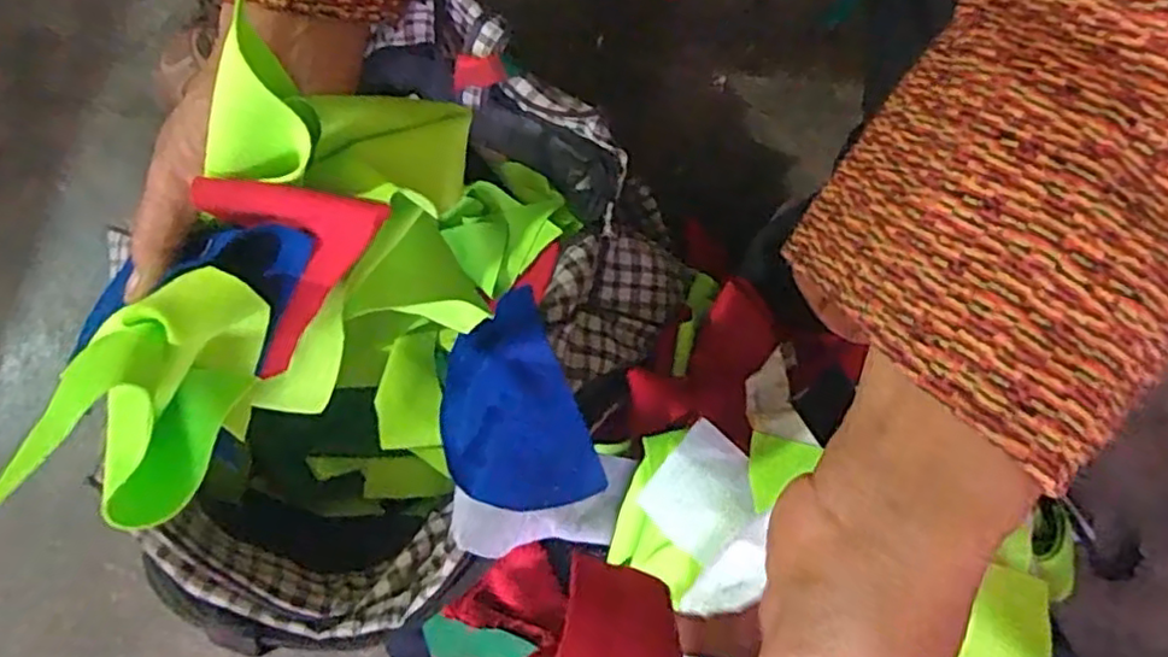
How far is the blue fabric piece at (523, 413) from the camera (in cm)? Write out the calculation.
Endpoints: (500, 298), (584, 500)
Actual size ≈ 15.0 cm
Size in the image = √((584 − 500)² + (500 − 298)²) = 219 px
Focal length ≈ 740 px
Depth = focal length × actual size ÷ size in the image = 740 × 15.0 ÷ 219 = 50.7 cm
